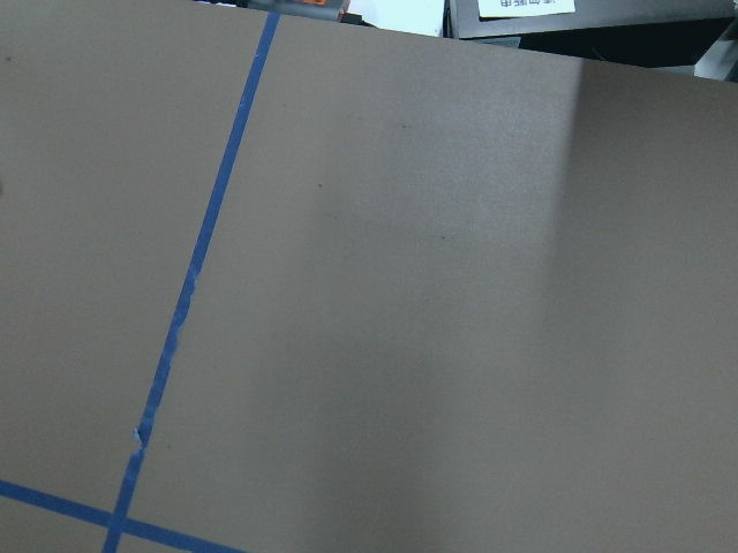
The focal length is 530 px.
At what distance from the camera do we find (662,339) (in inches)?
14.21

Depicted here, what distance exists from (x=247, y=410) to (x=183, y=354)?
6.3 centimetres

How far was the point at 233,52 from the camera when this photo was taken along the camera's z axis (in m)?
0.433

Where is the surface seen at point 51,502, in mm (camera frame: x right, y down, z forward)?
(-223, 160, 371)

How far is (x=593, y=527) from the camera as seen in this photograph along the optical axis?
341mm

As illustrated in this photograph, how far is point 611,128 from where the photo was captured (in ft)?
1.293

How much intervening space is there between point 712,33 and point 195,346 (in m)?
0.498

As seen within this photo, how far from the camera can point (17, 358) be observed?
1.298ft

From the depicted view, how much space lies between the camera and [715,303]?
1.191 feet

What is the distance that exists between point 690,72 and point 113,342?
55.1cm

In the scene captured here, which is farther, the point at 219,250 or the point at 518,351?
the point at 219,250

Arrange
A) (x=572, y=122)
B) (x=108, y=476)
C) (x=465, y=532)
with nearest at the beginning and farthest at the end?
(x=465, y=532) < (x=108, y=476) < (x=572, y=122)

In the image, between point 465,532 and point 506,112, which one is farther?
point 506,112

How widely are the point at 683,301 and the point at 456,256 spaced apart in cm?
15.7

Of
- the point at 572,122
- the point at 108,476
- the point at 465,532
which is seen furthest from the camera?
the point at 572,122

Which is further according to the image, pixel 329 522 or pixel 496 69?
pixel 496 69

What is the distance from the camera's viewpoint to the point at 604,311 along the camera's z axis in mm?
368

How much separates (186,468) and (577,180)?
345mm

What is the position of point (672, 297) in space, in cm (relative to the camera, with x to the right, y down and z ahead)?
(20.8, 1.6, 36.6)

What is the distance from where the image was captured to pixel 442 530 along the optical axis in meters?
0.347

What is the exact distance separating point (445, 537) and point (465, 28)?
1.307ft

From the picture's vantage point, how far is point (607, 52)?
0.474 meters

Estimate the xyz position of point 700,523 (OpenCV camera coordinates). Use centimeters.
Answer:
(20.9, 15.8, 33.6)
